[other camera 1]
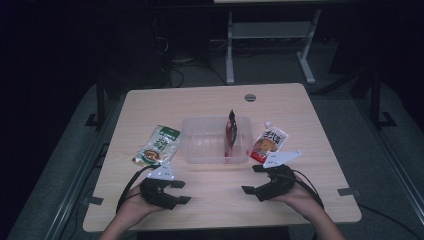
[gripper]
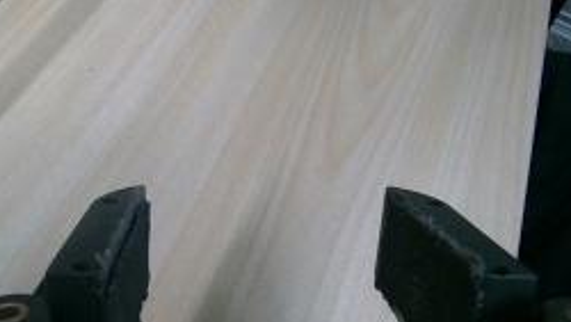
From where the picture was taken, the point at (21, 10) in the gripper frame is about 17.5 cm away.
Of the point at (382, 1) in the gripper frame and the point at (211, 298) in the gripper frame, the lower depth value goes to the point at (211, 298) in the gripper frame.
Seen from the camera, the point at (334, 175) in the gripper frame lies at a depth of 17.5 cm.
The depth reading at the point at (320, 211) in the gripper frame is 16.6 cm.
